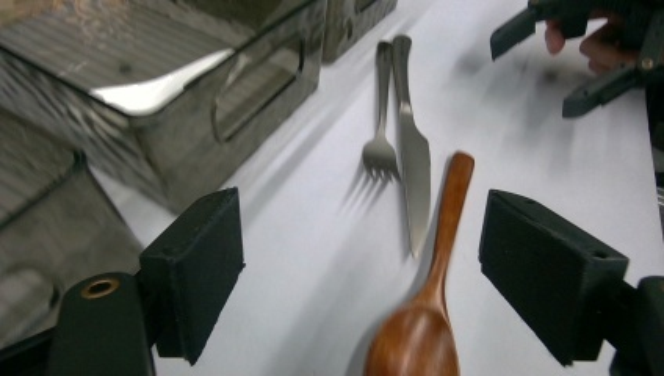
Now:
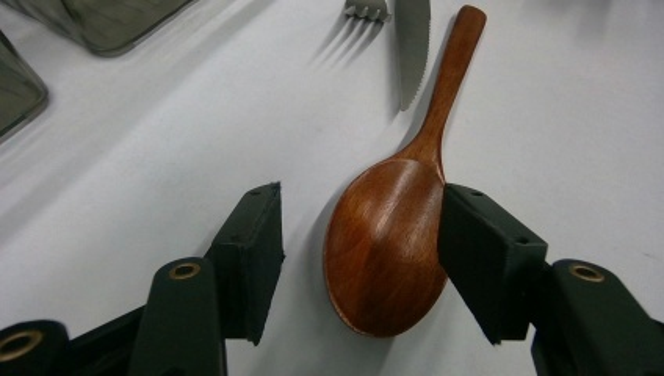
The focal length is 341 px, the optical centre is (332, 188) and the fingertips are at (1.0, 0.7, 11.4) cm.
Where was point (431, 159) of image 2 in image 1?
[437, 303]
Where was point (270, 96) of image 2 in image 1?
[309, 244]
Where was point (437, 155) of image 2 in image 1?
[442, 299]
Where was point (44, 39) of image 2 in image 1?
[138, 203]
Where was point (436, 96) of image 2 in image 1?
[438, 242]
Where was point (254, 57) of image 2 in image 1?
[295, 208]
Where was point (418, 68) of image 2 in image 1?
[423, 214]
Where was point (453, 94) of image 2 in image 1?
[451, 241]
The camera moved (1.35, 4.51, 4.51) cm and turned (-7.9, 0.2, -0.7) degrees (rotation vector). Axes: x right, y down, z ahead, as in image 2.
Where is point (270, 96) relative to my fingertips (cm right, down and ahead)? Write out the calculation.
Match in image 1: (309, 244)
Lens distortion: small
Without the rotation = (309, 244) rotated by (7.9, -0.2, 0.7) degrees = (308, 196)
Shift in y = 196 - 96 = 100 px
Pixels from centre = 196 - 188 = 8 px
Depth = (focal length · move down - pixels from centre · move ahead) / shift = (341 · 4.51 - 8 · 4.51) / 100 = (1537.91 - 36.08) / 100 = 1501.83 / 100 = 15.0 cm
Right of the camera = (x - centre x) · depth / focal length = (270 - 332) · 15.0 / 341 = -2.7 cm
Down from the camera = (y - centre y) · depth / focal length = (96 - 188) · 15.0 / 341 = -4.0 cm
Offset = (right, down, depth) - fingertips = (-2.7, -4.0, 15.0) - (1.0, 0.7, 11.4) = (-3.7, -4.7, 3.6) cm
Would closing now pinch that exact spot? no
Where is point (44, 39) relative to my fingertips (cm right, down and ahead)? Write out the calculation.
Match in image 1: (138, 203)
Lens distortion: small
Without the rotation = (138, 203) rotated by (7.9, -0.2, 0.7) degrees = (136, 153)
Shift in y = 153 - 39 = 114 px
Pixels from centre = 153 - 188 = -35 px
Depth = (focal length · move down - pixels from centre · move ahead) / shift = (341 · 4.51 - (-35) · 4.51) / 114 = (1537.91 - (-157.85)) / 114 = 1695.76 / 114 = 14.9 cm
Right of the camera = (x - centre x) · depth / focal length = (44 - 332) · 14.9 / 341 = -12.6 cm
Down from the camera = (y - centre y) · depth / focal length = (39 - 188) · 14.9 / 341 = -6.5 cm
Offset = (right, down, depth) - fingertips = (-12.6, -6.5, 14.9) - (1.0, 0.7, 11.4) = (-13.6, -7.2, 3.5) cm
Would closing now pinch that exact spot? no
